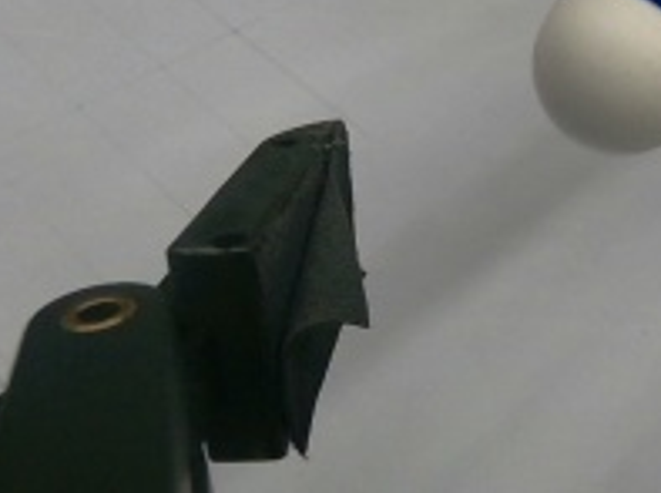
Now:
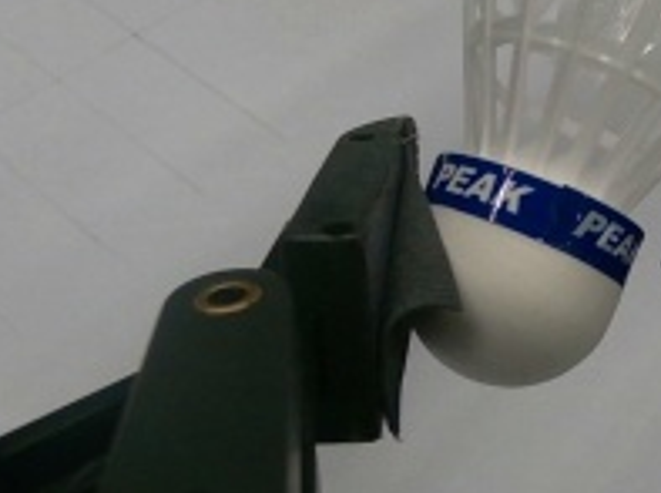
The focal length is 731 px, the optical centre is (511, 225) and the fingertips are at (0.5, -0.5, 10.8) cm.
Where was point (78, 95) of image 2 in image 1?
[180, 81]
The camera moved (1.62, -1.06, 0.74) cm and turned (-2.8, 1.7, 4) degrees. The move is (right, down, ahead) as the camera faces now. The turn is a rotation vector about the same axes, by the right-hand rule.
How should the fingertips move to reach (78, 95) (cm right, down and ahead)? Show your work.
Same point in image 1: (180, 81)
Lens distortion: small
Corrected for the turn = (180, 81) rotated by (2.8, -1.7, -4) degrees = (139, 66)
Parallax in x = 139 − 78 = 61 px
Pixels from centre = 139 − 511 = -372 px
Depth = (focal length × move right − pixels from centre × move ahead) / parallax = (731 × 1.62 − (-372) × 0.74) / 61 = (1184.22 − (-275.28)) / 61 = 1459.5 / 61 = 23.9 cm
Right of the camera ≈ -14.3 cm
Down from the camera ≈ -4.3 cm
From the fingertips = (right, down, depth) − fingertips = (-14.3, -4.3, 23.9) − (0.5, -0.5, 10.8) = (-14.8, -3.8, 13.1) cm
Is that point where the fingertips would close? no
